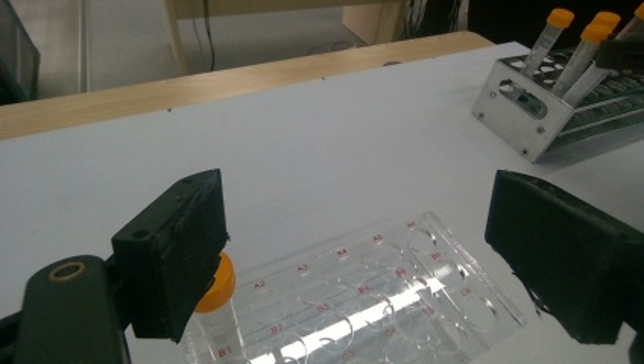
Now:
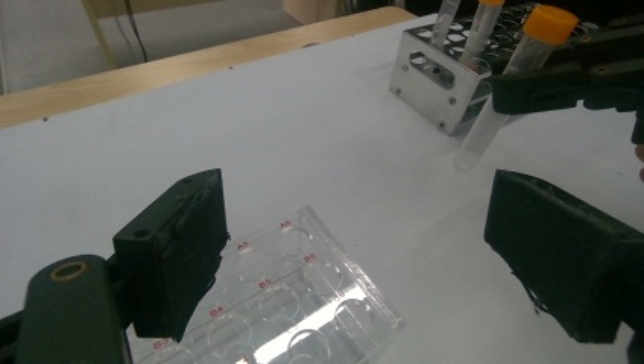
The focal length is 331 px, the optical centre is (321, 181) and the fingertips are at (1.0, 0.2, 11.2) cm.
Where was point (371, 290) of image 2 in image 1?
[492, 288]
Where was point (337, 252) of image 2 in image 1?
[461, 252]
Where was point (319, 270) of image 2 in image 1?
[439, 268]
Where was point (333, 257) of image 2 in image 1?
[454, 257]
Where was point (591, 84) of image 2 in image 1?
out of view
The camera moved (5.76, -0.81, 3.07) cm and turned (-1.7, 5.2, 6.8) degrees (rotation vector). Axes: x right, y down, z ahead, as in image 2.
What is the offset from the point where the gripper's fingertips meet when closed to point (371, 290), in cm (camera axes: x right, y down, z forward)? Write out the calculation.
In image 1: (492, 288)
Lens distortion: small
Without the rotation = (492, 288) rotated by (1.7, -5.2, -6.8) degrees = (465, 255)
Disparity in x = 465 − 371 = 94 px
Pixels from centre = 465 − 321 = 144 px
Depth = (focal length × move right − pixels from centre × move ahead) / disparity = (331 × 5.76 − 144 × 3.07) / 94 = (1906.56 − 442.08) / 94 = 1464.48 / 94 = 15.6 cm
Right of the camera = (x − centre x) × depth / focal length = (371 − 321) × 15.6 / 331 = 2.4 cm
Down from the camera = (y − centre y) × depth / focal length = (290 − 181) × 15.6 / 331 = 5.1 cm
Offset = (right, down, depth) − fingertips = (2.4, 5.1, 15.6) − (1.0, 0.2, 11.2) = (1.4, 4.9, 4.4) cm
Between the fingers? no
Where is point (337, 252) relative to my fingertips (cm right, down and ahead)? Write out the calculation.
In image 1: (461, 252)
Lens distortion: small
Without the rotation = (461, 252) rotated by (1.7, -5.2, -6.8) degrees = (433, 225)
Disparity in x = 433 − 337 = 96 px
Pixels from centre = 433 − 321 = 112 px
Depth = (focal length × move right − pixels from centre × move ahead) / disparity = (331 × 5.76 − 112 × 3.07) / 96 = (1906.56 − 343.84) / 96 = 1562.72 / 96 = 16.3 cm
Right of the camera = (x − centre x) × depth / focal length = (337 − 321) × 16.3 / 331 = 0.8 cm
Down from the camera = (y − centre y) × depth / focal length = (252 − 181) × 16.3 / 331 = 3.5 cm
Offset = (right, down, depth) − fingertips = (0.8, 3.5, 16.3) − (1.0, 0.2, 11.2) = (-0.2, 3.3, 5.1) cm
Between the fingers? no
